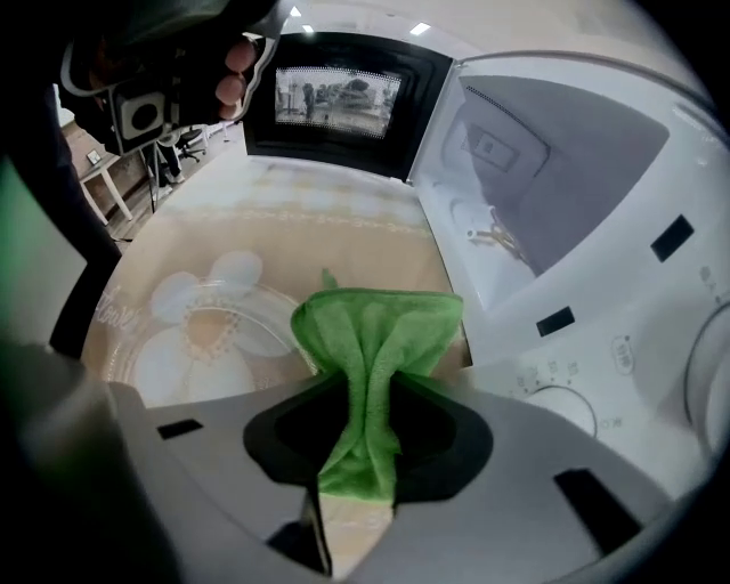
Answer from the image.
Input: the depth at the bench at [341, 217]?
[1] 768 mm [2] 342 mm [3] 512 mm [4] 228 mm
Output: 4
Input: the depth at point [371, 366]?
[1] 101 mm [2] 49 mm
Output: 1
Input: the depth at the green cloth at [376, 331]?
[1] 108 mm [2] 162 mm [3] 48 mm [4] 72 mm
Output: 1
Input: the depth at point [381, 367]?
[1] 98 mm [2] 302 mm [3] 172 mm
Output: 1
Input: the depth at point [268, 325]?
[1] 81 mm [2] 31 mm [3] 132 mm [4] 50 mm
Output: 3
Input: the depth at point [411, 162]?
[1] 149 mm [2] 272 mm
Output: 2
